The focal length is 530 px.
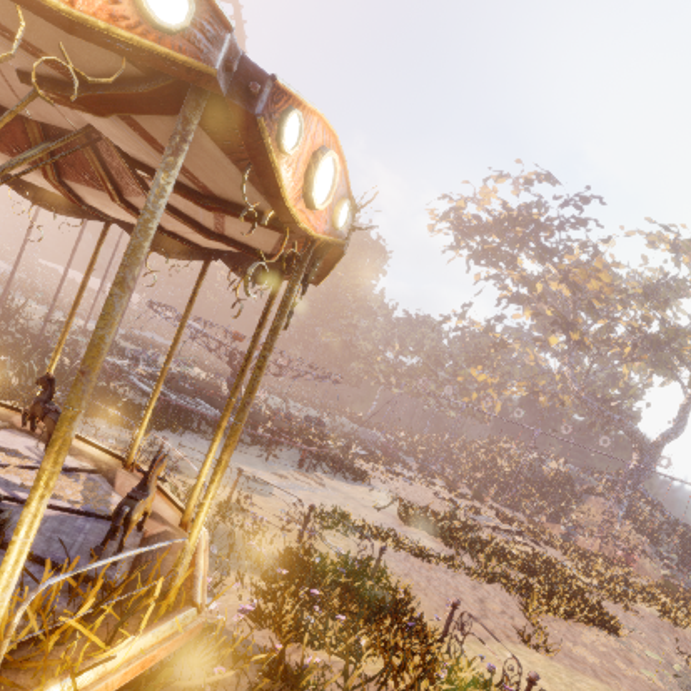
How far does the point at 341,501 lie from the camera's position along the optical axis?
1800cm

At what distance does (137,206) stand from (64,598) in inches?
175

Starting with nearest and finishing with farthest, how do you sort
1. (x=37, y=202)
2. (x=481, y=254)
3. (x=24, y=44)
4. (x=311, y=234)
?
(x=24, y=44) < (x=311, y=234) < (x=37, y=202) < (x=481, y=254)

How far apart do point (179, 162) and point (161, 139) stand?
1.08 metres

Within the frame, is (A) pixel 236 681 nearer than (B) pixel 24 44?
No

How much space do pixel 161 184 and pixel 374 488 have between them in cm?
2118

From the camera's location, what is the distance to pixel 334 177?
377 centimetres

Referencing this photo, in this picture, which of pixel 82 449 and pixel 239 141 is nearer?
pixel 239 141

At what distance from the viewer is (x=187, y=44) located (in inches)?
96.2

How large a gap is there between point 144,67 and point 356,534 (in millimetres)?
13338

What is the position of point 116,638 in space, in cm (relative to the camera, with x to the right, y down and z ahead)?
(-165, 211, 364)

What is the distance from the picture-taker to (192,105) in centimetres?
278

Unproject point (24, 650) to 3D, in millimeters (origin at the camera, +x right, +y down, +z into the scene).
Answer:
(-2038, 1934, 3202)

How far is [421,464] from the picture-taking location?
138 ft

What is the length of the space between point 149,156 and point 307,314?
76.1m

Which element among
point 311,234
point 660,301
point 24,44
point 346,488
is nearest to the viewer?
point 24,44

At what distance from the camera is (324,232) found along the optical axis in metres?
4.06

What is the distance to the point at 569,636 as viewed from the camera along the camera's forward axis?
12.6 m

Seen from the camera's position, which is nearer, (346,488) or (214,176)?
(214,176)

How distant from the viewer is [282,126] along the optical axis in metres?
3.00

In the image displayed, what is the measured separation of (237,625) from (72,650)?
173 inches

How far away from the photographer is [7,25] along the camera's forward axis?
9.43 ft

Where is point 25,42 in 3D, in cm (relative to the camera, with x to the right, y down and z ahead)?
(-172, -161, 297)
